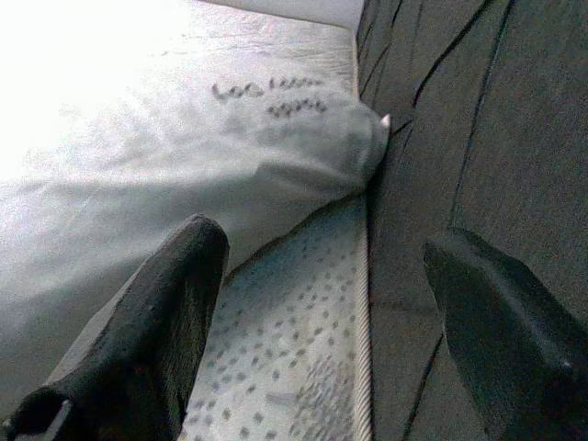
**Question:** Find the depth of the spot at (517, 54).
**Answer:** 216 millimetres

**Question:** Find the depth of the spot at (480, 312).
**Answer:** 76 millimetres

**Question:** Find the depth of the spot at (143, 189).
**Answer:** 304 millimetres

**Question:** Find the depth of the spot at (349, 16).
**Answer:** 1197 millimetres

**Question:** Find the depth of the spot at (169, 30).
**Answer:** 1004 millimetres

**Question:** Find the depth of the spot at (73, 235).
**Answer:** 271 millimetres

